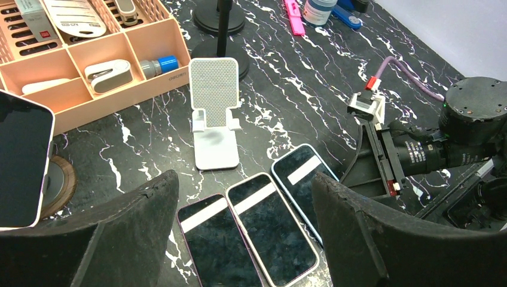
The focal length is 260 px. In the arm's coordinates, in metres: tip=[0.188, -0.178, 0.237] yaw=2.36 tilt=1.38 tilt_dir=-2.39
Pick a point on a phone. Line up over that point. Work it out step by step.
Phone: at (284, 251)
Going straight down, the gripper lands at: (220, 239)
Error right in the picture ≈ 0.085 m
Error up in the picture ≈ -0.014 m
Picture right, in the arm's axes = (cos(yaw), sin(yaw)) = (cos(2.36), sin(2.36)) = (-0.710, 0.704)
Picture up, in the arm's axes = (-sin(yaw), cos(yaw)) = (-0.704, -0.710)
Move = error right × picture right + error up × picture up = 0.085 × (-0.710, 0.704) + (-0.014) × (-0.704, -0.710) = (-0.050, 0.070) m
New position = tip + move = (0.188, -0.178) + (-0.050, 0.070) = (0.138, -0.108) m
Distance to move = √((-0.050)² + 0.070²) = 0.086 m
Lined up before moving (within 0.02 m)? 0.086 ≥ 0.02, so no
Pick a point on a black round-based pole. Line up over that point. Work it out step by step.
Black round-based pole: at (219, 47)
Going straight down, the gripper lands at: (220, 239)
Error right in the picture ≈ -0.021 m
Error up in the picture ≈ 0.320 m
Picture right, in the arm's axes = (cos(yaw), sin(yaw)) = (cos(2.36), sin(2.36)) = (-0.710, 0.704)
Picture up, in the arm's axes = (-sin(yaw), cos(yaw)) = (-0.704, -0.710)
Move = error right × picture right + error up × picture up = -0.021 × (-0.710, 0.704) + 0.320 × (-0.704, -0.710) = (-0.210, -0.242) m
New position = tip + move = (0.188, -0.178) + (-0.210, -0.242) = (-0.022, -0.420) m
Distance to move = √((-0.210)² + (-0.242)²) = 0.320 m
Lined up before moving (within 0.02 m)? 0.320 ≥ 0.02, so no
